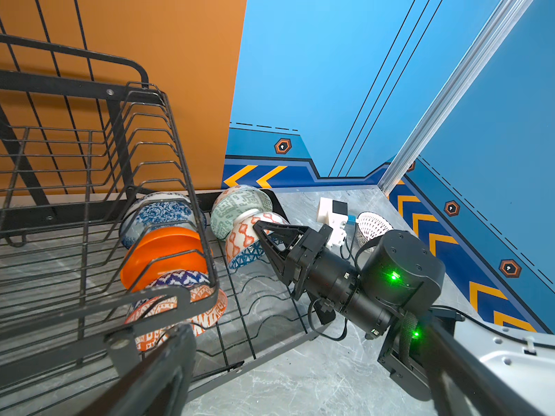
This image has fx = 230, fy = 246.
### By how much should the gripper move forward to bring its tips level with the plain orange bowl at (162, 252)? [mm]
~195 millimeters

### By how much should the gripper move forward to bring its tips level with the white bowl at (242, 234)? [mm]
~219 millimeters

### By how much should the gripper move forward to bring its tips level with the blue-white floral bowl at (158, 212)? [mm]
~240 millimeters

### How far apart sideways are the gripper tips and the blue-white floral bowl at (158, 212), and in what direction? [mm]
left by 218 millimeters

